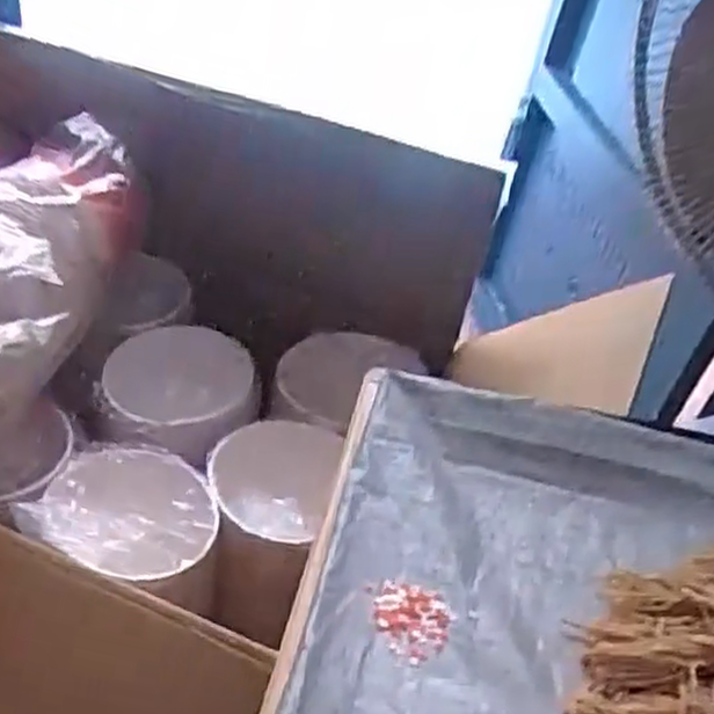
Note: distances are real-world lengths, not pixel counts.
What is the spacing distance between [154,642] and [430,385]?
0.308 metres

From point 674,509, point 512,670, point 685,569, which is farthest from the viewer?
point 674,509

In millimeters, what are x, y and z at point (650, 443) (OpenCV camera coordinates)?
(190, 61, 624)

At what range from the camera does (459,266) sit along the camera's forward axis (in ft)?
3.629

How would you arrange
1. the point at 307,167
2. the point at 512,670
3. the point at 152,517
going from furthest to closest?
the point at 307,167 > the point at 152,517 > the point at 512,670

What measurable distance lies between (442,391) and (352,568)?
0.170 metres

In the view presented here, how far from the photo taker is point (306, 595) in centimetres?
51.1

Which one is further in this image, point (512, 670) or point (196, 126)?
point (196, 126)

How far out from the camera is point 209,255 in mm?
1161

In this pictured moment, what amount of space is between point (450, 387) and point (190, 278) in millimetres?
629

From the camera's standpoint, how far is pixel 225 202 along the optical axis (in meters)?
1.072

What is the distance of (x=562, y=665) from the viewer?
49.0cm

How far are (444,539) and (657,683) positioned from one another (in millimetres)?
140

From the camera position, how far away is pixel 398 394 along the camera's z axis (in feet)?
2.086

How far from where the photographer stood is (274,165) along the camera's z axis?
101.8 cm

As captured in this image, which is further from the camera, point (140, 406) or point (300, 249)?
point (300, 249)

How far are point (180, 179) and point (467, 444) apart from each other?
0.598m

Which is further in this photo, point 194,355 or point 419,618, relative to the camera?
point 194,355

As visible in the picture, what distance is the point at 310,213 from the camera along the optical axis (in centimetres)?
107.2

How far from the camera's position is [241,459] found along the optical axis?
33.58 inches

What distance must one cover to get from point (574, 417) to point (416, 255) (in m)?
0.508

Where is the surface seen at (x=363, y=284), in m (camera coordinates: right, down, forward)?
(0.003, -0.088, 1.161)

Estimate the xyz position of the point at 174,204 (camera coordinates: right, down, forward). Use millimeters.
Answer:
(-228, -188, 1100)
